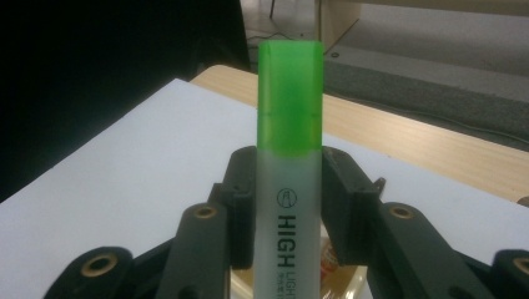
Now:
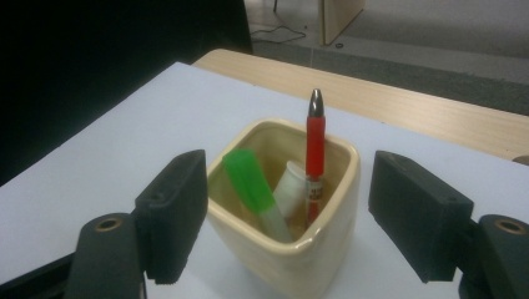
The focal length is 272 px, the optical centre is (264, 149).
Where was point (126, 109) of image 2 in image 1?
[123, 128]
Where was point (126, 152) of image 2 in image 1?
[123, 177]
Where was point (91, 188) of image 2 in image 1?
[86, 217]
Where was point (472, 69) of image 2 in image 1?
[464, 83]
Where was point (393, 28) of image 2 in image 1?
[388, 39]
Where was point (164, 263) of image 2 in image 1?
on the gripper
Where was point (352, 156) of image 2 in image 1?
hidden
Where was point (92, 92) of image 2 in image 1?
[86, 102]
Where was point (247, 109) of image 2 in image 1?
[249, 134]
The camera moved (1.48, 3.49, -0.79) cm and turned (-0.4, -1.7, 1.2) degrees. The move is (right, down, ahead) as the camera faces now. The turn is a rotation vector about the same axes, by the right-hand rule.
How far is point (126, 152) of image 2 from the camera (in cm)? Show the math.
In image 1: (123, 177)
Lens distortion: small
With the camera's turn undone = (123, 177) rotated by (0.4, 1.7, -1.2) degrees = (134, 178)
Parallax in y = 178 − 152 = 26 px
Pixels from centre = 178 − 149 = 29 px
Depth = (focal length × move down − pixels from centre × move ahead) ÷ parallax = (272 × 3.49 − 29 × (-0.79)) ÷ 26 = (949.28 − (-22.91)) ÷ 26 = 972.19 ÷ 26 = 37.4 cm
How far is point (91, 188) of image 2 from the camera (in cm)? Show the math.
In image 1: (86, 217)
Lens distortion: small
With the camera's turn undone = (86, 217) rotated by (0.4, 1.7, -1.2) degrees = (99, 217)
Parallax in y = 217 − 188 = 29 px
Pixels from centre = 217 − 149 = 68 px
Depth = (focal length × move down − pixels from centre × move ahead) ÷ parallax = (272 × 3.49 − 68 × (-0.79)) ÷ 29 = (949.28 − (-53.72)) ÷ 29 = 1003 ÷ 29 = 34.6 cm
